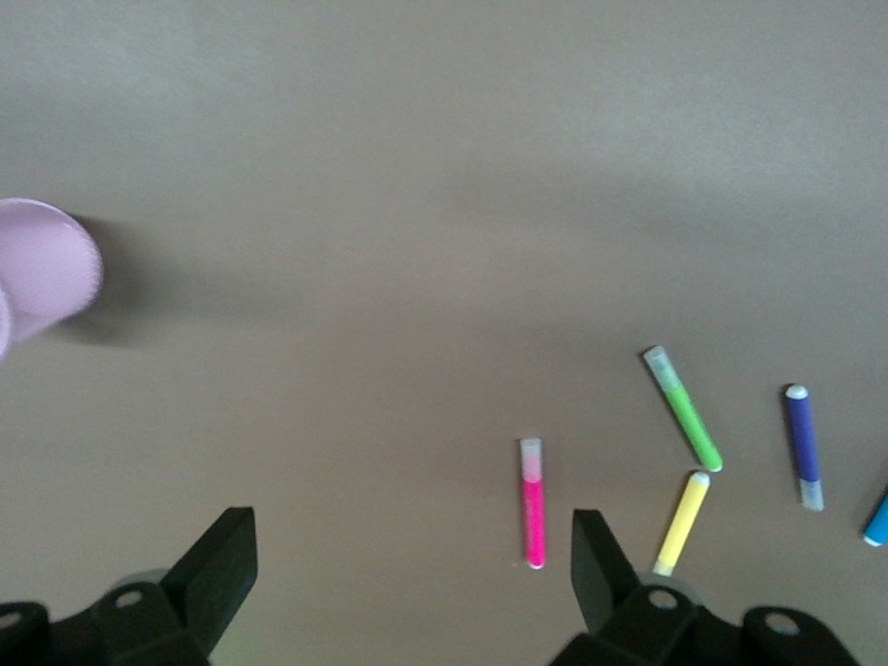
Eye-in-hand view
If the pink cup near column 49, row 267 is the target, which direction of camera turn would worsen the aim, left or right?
right

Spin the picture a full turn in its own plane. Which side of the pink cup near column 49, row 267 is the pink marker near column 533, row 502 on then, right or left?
right

